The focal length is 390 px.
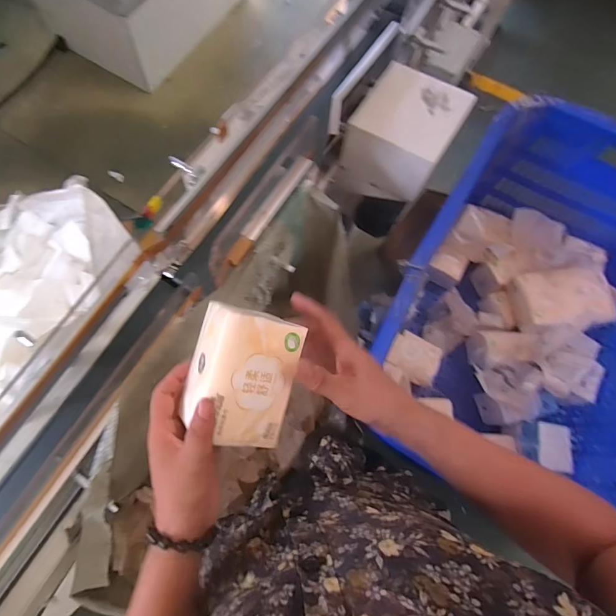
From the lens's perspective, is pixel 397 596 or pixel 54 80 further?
pixel 54 80

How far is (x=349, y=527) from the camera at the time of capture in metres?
0.324

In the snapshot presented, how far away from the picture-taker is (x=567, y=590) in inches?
9.72

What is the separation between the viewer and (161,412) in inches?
13.94

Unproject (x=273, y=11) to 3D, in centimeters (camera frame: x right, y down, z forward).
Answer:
(-20.2, -158.5, 206.2)

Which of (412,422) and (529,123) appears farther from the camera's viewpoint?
(529,123)

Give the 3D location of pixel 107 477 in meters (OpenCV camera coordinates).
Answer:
(-0.242, 0.201, 0.441)

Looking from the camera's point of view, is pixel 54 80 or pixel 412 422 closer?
pixel 412 422

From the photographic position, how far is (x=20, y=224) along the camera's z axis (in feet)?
3.215

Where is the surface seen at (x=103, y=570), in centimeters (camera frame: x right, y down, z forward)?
(-26.3, 33.3, 47.1)

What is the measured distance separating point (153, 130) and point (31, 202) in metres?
0.775

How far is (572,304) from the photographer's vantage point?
0.894 metres

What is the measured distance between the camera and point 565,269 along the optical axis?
93.2 cm

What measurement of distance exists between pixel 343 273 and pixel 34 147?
1727 mm

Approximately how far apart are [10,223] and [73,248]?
0.589ft

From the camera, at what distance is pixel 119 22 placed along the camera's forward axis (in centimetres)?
141.9

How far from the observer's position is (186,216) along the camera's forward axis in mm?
604

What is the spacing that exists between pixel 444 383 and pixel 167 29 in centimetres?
175.4

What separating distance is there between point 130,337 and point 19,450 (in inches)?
8.75

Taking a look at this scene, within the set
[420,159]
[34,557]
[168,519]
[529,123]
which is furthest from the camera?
[529,123]

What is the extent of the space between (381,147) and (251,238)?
28.5 centimetres

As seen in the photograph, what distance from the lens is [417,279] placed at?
2.191 ft

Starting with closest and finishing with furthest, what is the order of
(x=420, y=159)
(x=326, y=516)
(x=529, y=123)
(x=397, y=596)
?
(x=397, y=596) → (x=326, y=516) → (x=420, y=159) → (x=529, y=123)
